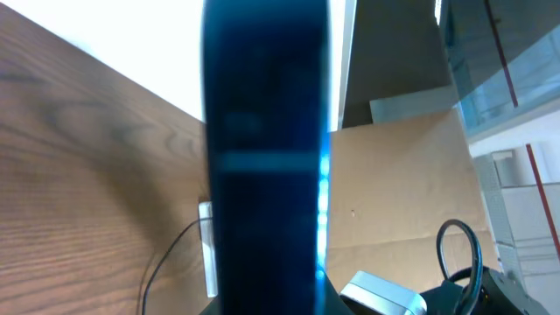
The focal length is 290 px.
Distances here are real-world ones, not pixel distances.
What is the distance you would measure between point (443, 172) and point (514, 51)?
260.9 cm

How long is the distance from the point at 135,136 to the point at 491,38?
3402 mm

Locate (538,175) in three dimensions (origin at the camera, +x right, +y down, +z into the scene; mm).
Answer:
(2322, 160, 2550)

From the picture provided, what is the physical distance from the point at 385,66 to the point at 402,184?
0.384 m

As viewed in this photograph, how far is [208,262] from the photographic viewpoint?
61.9 cm

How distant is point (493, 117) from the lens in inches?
107.23

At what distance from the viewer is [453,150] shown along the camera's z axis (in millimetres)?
916

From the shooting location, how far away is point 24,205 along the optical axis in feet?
0.900

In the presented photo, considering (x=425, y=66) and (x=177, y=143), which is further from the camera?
(x=425, y=66)

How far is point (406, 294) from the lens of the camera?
15.1 cm

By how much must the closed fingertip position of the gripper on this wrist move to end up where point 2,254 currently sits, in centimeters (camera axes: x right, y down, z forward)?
(-24.8, 5.2, 15.6)

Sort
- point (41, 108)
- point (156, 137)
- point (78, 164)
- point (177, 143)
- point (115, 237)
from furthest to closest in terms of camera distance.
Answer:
point (177, 143)
point (156, 137)
point (115, 237)
point (78, 164)
point (41, 108)

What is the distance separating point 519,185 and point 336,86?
289.4cm

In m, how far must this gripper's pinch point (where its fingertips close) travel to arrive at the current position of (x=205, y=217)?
0.571

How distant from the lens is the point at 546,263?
2.473 meters

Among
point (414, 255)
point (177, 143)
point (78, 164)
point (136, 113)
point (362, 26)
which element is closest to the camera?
point (78, 164)

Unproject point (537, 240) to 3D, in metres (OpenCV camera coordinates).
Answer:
(2.277, 0.736, 2.512)

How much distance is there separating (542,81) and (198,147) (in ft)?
9.809

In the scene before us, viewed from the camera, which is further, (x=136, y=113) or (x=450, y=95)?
(x=450, y=95)

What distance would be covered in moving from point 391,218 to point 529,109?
7.404 feet

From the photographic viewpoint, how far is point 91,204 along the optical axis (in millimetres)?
352

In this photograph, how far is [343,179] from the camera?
986 mm

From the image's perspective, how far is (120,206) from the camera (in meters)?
0.400

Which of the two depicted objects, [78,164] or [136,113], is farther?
[136,113]

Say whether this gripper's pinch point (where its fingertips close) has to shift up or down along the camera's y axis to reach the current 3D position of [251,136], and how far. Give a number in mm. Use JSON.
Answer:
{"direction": "up", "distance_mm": 38}

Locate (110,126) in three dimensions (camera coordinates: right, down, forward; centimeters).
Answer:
(-24.8, -4.5, 40.7)

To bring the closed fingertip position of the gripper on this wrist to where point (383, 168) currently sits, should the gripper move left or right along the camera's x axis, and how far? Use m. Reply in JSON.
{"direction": "right", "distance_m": 0.342}
